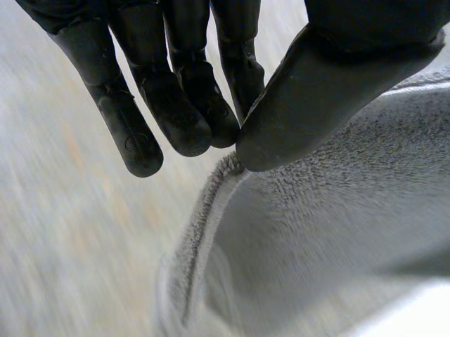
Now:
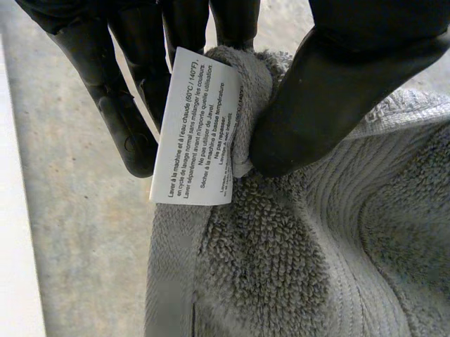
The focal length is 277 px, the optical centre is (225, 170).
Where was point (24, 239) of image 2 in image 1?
out of view
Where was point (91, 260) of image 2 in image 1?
[58, 300]
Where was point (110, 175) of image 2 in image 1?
[68, 193]
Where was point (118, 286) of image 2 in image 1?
[96, 324]
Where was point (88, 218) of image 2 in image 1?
[47, 249]
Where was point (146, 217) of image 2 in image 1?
[118, 235]
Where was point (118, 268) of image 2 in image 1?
[93, 302]
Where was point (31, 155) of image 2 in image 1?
out of view
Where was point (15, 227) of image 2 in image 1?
out of view
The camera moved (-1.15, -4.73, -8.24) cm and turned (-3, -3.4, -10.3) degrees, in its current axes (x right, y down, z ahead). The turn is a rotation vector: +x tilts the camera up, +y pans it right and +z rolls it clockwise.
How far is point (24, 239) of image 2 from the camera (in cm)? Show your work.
Same point in image 1: out of view, so can't triangulate
Depth ≈ 60.3 cm
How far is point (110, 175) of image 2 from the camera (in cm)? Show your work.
Same point in image 1: (68, 193)
Lens distortion: small
Corrected for the turn = (68, 193) rotated by (3, 3.4, 10.3) degrees = (89, 152)
Disparity in y = 152 − 175 = -23 px
Pixels from centre = 152 − 170 = -18 px
Depth = (focal length × move down − pixels from centre × move ahead) ÷ disparity = (277 × (-4.73) − (-18) × (-8.24)) ÷ (-23) = (-1310.21 − 148.32) ÷ (-23) = -1458.53 ÷ (-23) = 63.4 cm
